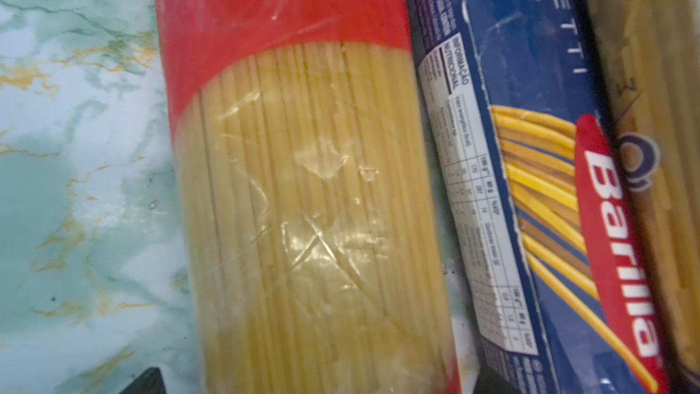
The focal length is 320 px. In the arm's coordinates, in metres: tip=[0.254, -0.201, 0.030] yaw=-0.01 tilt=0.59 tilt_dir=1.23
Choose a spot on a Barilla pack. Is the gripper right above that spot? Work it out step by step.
Barilla pack: pixel (564, 307)
Spot straight below the gripper: (314, 385)
Error right in the picture: about 0.073 m
Error up in the picture: about 0.020 m
Picture right, in the arm's axes = (cos(yaw), sin(yaw)) = (cos(-0.01), sin(-0.01)) = (1.000, -0.010)
Picture up, in the arm's axes = (-sin(yaw), cos(yaw)) = (0.010, 1.000)
Move = error right * picture right + error up * picture up = 0.073 * (1.000, -0.010) + 0.020 * (0.010, 1.000) = (0.073, 0.019) m
Goal = tip + move = (0.254, -0.201) + (0.073, 0.019) = (0.327, -0.182) m
Length of the move = sqrt(0.073^2 + 0.019^2) = 0.075 m
Lined up (within 0.02 m)? 0.075 >= 0.02, so no
